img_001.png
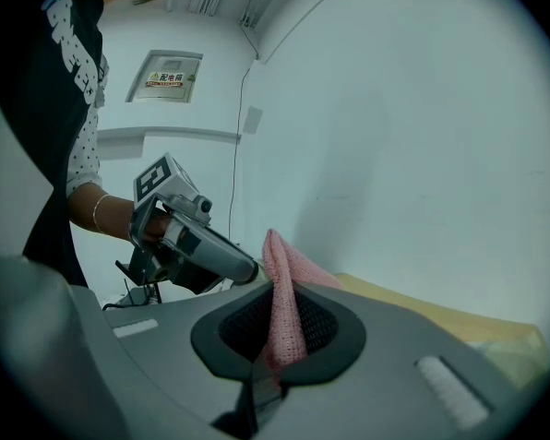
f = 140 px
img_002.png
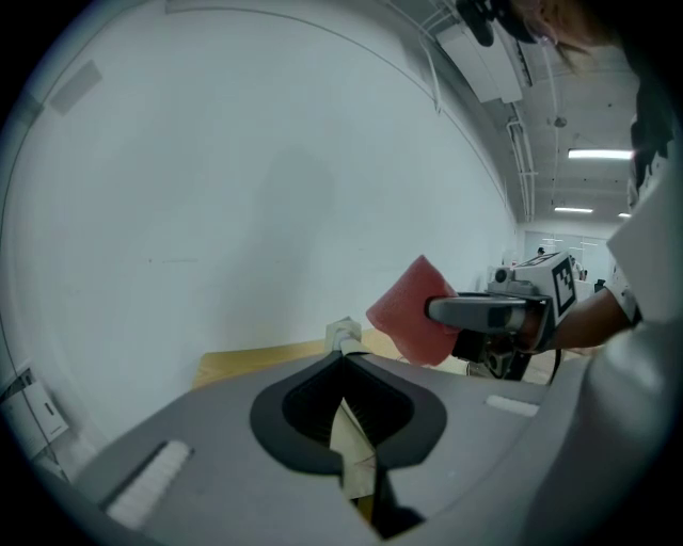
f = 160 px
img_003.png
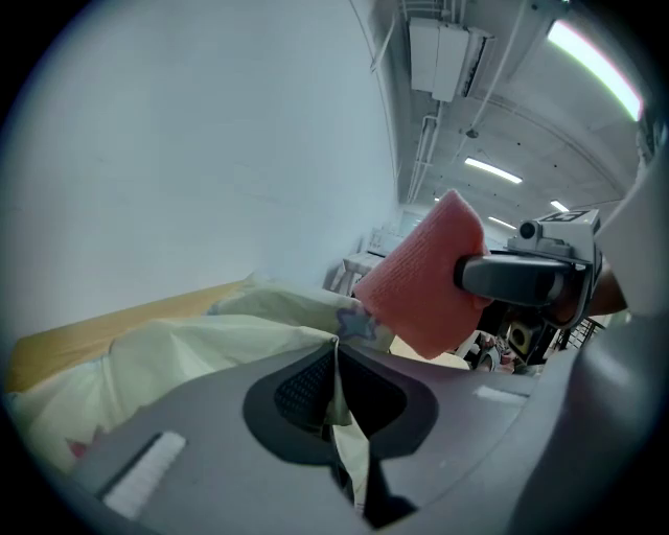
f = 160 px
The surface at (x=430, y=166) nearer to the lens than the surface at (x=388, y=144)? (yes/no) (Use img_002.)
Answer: no
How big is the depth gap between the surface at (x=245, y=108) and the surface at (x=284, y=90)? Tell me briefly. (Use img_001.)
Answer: The surface at (x=245, y=108) is 8.9 in farther back.
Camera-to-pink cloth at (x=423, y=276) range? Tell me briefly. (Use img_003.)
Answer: Maybe 3.9 in.
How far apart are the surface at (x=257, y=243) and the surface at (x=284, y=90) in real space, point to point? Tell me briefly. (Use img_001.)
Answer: Close to 38.0 in.
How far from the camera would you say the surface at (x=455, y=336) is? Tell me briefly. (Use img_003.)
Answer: About 4.2 in from the camera.
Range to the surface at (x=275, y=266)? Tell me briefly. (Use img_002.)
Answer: Around 16.0 in.
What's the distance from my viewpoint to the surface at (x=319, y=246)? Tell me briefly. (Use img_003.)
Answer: I'd estimate 31.6 in.
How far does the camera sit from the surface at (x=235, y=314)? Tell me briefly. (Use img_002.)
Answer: That's 14.5 in.
